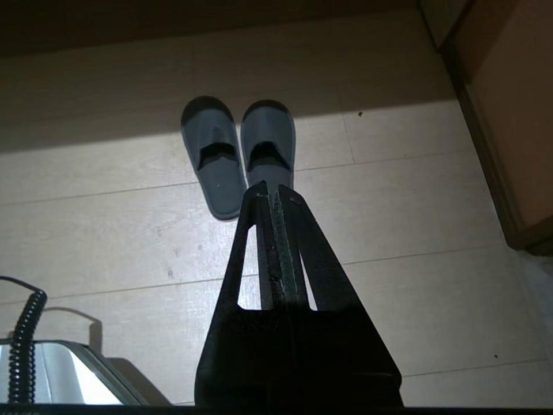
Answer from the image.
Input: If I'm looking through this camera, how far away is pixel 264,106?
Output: The depth is 75.8 centimeters.
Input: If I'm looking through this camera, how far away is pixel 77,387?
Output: The depth is 37.8 centimeters.
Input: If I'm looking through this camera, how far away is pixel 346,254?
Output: The depth is 69.7 centimeters.
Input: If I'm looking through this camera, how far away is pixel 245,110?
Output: The depth is 79.8 centimeters.
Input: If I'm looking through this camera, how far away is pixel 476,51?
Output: The depth is 76.4 centimeters.
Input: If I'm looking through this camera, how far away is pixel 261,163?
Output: The depth is 73.2 centimeters.
